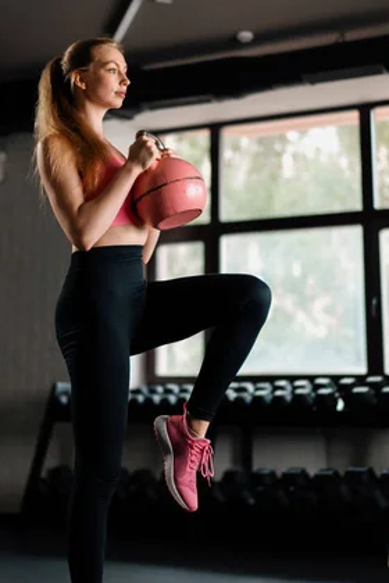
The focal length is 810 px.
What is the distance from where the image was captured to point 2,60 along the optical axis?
5.21 meters

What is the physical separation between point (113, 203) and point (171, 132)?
430 centimetres

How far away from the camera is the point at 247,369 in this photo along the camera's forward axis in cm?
541

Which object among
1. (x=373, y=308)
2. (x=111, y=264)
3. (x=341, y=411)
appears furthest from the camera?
(x=373, y=308)

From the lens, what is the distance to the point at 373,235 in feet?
16.8

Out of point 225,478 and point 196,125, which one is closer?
point 225,478

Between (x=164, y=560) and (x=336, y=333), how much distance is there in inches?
79.7

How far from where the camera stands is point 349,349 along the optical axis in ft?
16.9

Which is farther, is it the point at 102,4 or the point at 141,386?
the point at 141,386

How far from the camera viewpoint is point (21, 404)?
5.50m

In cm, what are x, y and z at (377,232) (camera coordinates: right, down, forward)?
(115, -37, 511)

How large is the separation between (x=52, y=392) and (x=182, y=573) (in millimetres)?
1868

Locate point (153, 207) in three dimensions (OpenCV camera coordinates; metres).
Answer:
(-0.09, -0.18, 1.78)

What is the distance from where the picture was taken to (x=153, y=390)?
16.0ft

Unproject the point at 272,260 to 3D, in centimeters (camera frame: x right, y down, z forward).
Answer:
(53, -21, 545)

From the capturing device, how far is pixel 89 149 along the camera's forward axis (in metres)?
1.84

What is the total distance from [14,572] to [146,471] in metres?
1.40

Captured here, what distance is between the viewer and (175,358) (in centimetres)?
565

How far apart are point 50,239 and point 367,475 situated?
2.75 m

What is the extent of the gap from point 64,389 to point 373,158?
244 cm

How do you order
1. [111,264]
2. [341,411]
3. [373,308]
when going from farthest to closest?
[373,308] > [341,411] > [111,264]

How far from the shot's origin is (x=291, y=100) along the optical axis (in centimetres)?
533

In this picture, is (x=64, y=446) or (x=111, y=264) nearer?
(x=111, y=264)
